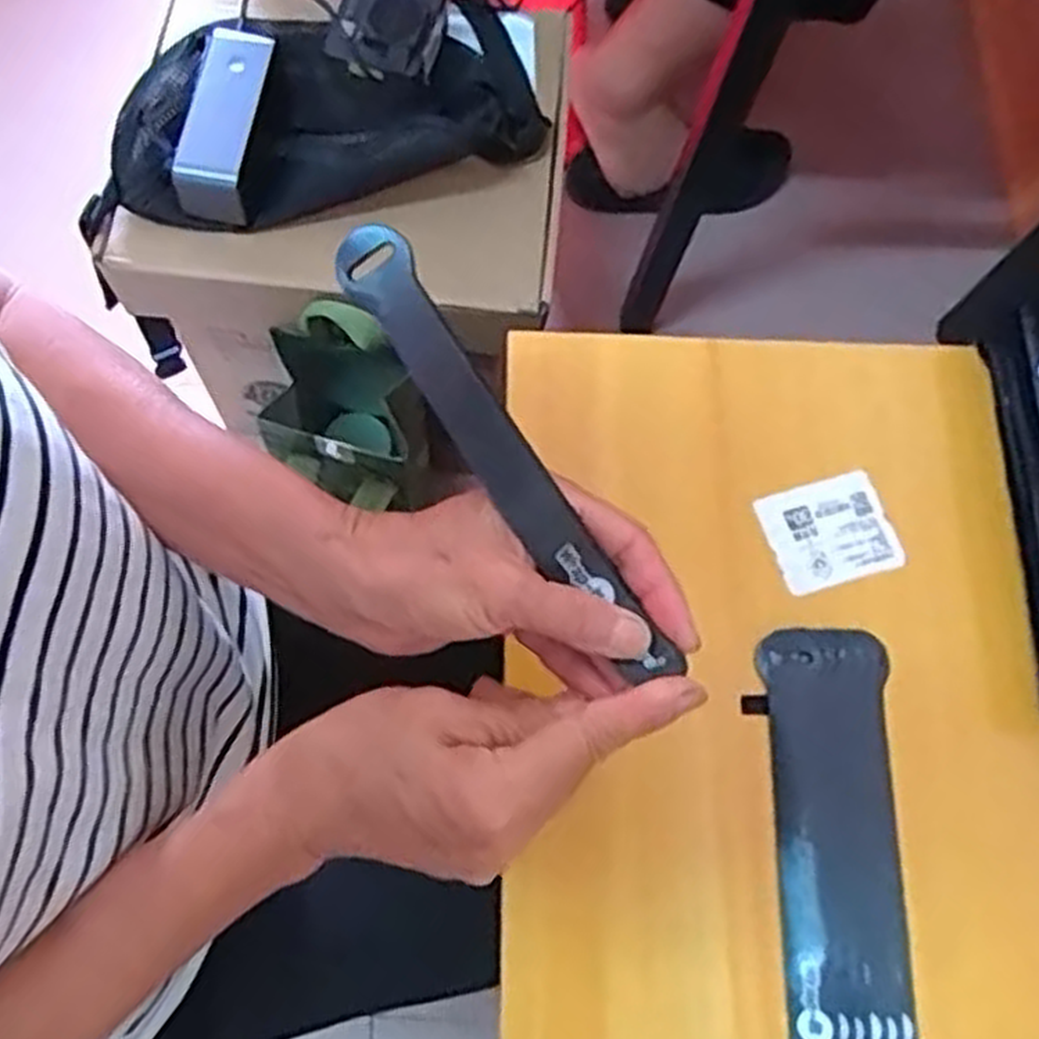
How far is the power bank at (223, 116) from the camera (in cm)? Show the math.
Edge pixels: (234, 29), (205, 222)
Real size ≈ 13.8 cm
Apparent size = √((234 - 205)² + (222 - 29)²) = 195 px
Focal length ≈ 940 px
Distance = focal length · real size / apparent size = 940 · 13.8 / 195 = 66.5 cm
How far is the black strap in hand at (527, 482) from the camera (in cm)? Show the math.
Edge pixels: (353, 233), (650, 681)
Real size ≈ 19.2 cm
Apparent size = √((650 - 353)² + (681 - 233)²) = 538 px
Distance = focal length · real size / apparent size = 940 · 19.2 / 538 = 33.5 cm
